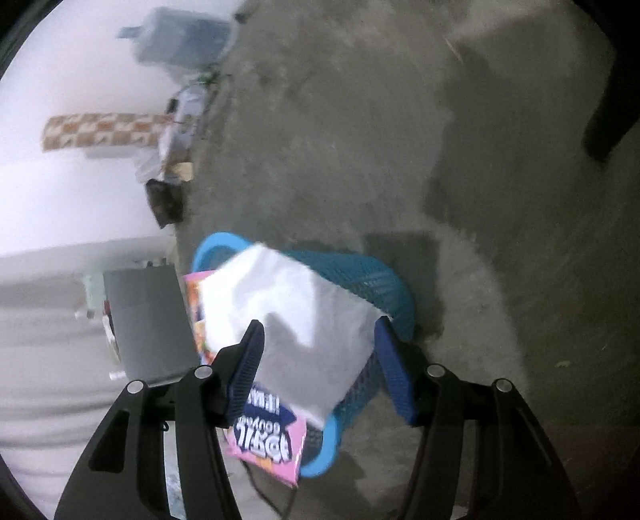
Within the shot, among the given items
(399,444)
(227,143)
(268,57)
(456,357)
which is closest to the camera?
(456,357)

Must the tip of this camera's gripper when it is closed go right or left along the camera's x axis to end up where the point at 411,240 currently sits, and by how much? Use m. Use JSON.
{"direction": "right", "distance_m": 0.114}

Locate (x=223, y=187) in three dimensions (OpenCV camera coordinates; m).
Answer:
(-0.275, -0.222, 0.651)

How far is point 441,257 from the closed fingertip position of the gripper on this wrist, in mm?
202

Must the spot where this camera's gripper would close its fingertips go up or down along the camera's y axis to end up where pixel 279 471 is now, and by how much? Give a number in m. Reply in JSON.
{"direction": "down", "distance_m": 0.148}

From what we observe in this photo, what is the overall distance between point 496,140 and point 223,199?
2.166 ft

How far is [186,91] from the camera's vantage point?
706 mm

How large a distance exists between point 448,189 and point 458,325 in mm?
161

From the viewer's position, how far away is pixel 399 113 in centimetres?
27.6

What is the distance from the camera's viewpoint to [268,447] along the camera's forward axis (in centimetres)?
17.8

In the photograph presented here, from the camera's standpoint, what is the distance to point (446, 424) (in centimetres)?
5.0

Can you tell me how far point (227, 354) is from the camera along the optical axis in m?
0.090

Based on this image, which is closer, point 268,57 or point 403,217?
point 403,217

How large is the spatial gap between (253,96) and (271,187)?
0.952ft

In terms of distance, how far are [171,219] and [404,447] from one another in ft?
3.786

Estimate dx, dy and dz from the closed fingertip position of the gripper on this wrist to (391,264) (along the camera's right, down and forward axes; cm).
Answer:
(9.4, -3.7, 18.3)

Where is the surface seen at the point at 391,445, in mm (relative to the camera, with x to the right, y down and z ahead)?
(129, 318, 333)

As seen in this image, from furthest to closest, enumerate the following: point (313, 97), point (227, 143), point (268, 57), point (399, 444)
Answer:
point (227, 143), point (268, 57), point (313, 97), point (399, 444)

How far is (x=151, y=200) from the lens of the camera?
874mm

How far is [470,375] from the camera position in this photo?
24.3 cm

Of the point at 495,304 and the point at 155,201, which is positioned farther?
the point at 155,201

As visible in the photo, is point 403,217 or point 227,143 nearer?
point 403,217

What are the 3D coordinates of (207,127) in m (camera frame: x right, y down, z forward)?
(-0.413, -0.511, 0.747)

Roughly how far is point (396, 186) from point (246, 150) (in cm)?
41.7

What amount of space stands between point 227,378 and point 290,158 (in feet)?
1.423

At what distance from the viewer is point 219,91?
26.49 inches

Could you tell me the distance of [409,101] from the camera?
26.3cm
